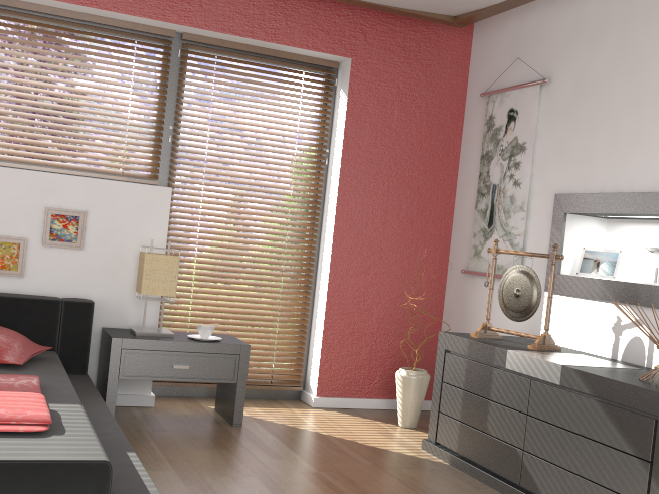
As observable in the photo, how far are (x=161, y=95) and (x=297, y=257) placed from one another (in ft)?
4.08

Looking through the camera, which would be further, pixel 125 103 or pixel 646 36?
pixel 125 103

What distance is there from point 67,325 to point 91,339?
0.82 ft

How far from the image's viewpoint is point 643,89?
4.06 m

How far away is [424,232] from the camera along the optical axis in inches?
219

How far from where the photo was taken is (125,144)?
5.14 meters

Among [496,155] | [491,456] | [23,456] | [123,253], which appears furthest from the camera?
[496,155]

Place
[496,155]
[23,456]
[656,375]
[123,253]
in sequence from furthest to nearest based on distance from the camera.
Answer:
1. [496,155]
2. [123,253]
3. [656,375]
4. [23,456]

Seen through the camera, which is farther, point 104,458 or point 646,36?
point 646,36

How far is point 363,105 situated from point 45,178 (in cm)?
188

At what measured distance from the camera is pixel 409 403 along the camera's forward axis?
4.98 meters

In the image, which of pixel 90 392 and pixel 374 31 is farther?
pixel 374 31

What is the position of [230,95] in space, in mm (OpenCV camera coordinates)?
(-578, -893, 5289)

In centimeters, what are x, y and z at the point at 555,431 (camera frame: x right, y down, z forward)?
(90, 73, 351)

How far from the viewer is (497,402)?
13.0 feet

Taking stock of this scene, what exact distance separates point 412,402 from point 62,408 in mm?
2287

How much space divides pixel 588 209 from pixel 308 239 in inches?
72.8

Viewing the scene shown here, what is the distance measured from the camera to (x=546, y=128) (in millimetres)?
4762

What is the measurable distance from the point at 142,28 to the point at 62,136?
75cm

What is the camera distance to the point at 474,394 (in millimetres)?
4127

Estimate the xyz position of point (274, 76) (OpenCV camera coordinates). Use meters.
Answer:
(-0.33, -1.03, 5.43)

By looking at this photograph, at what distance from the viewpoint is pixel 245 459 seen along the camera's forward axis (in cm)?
397

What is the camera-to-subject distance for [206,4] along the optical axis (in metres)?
5.03
